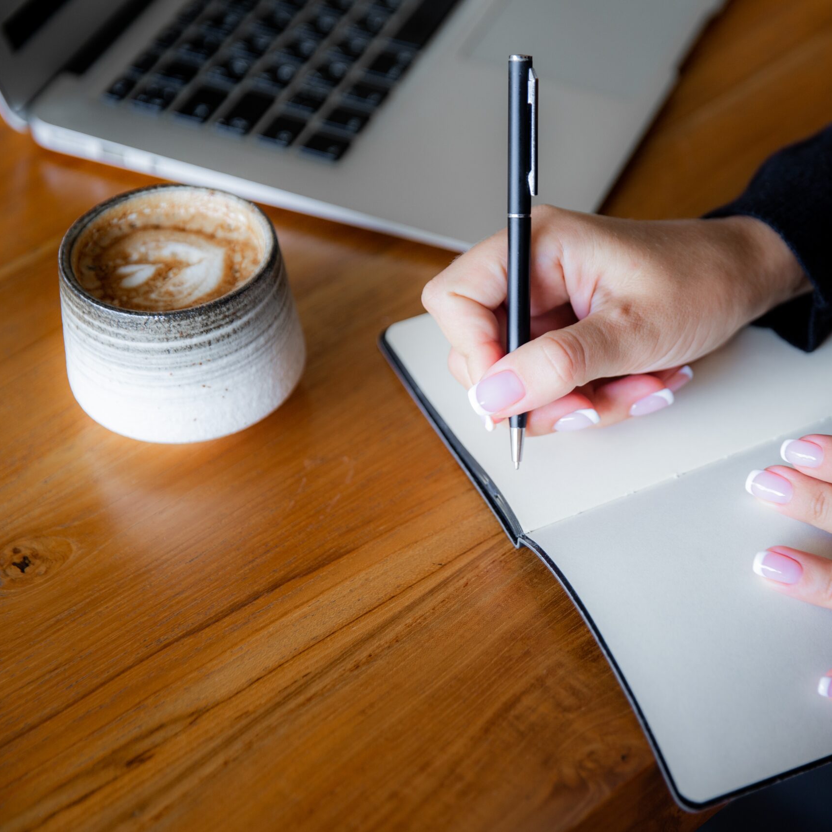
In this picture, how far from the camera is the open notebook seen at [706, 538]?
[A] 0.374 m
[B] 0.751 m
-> A
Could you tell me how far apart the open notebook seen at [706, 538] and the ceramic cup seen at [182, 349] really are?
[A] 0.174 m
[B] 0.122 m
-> A
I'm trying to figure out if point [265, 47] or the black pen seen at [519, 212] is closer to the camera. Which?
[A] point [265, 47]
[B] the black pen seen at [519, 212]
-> B
